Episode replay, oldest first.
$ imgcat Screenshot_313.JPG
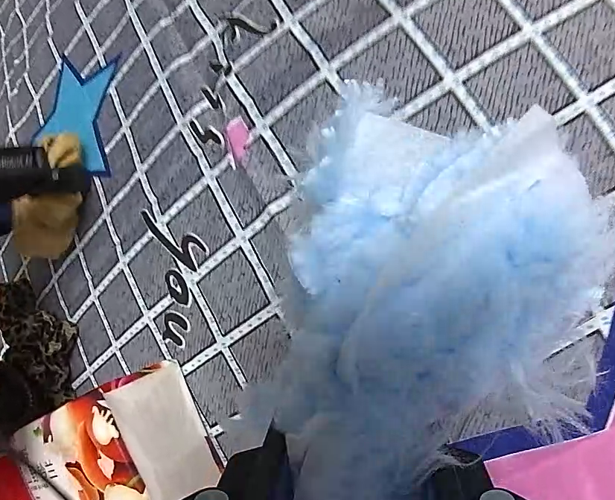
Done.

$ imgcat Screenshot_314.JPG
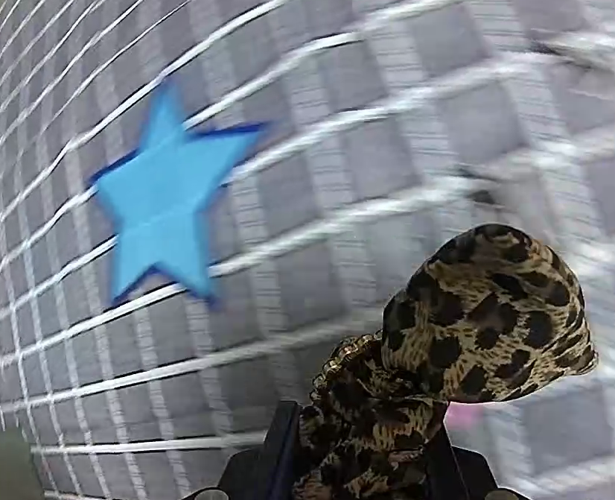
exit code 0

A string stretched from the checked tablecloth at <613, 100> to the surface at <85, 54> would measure 29.8cm.
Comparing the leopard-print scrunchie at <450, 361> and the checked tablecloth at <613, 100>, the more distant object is the checked tablecloth.
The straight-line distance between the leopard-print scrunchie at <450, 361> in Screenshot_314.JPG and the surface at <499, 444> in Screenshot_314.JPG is 7.6cm.
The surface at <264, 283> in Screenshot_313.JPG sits 22.8cm from the camera.
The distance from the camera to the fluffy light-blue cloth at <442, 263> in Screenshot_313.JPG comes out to 8.0cm.
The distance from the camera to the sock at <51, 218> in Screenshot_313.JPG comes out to 27.8cm.
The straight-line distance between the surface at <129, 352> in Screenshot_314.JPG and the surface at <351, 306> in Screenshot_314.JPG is 12.8cm.
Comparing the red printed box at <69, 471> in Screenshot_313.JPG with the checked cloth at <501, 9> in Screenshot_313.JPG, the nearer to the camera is the checked cloth.
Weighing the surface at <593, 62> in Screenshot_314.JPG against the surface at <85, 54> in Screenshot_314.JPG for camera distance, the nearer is the surface at <593, 62> in Screenshot_314.JPG.
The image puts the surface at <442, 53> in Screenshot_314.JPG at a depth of 14.5cm.
